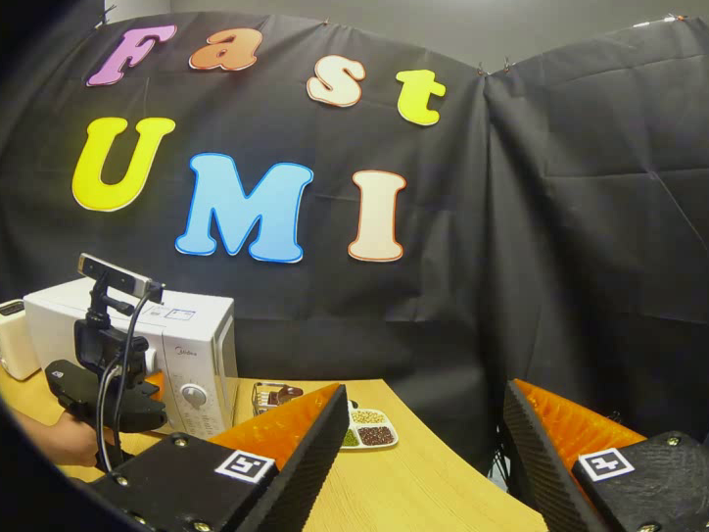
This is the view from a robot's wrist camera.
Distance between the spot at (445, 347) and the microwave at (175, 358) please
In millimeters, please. about 771 millimetres
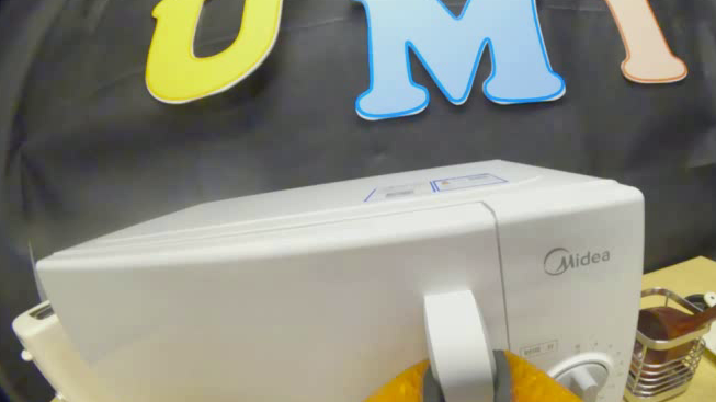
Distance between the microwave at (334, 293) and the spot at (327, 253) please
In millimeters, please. about 20 millimetres
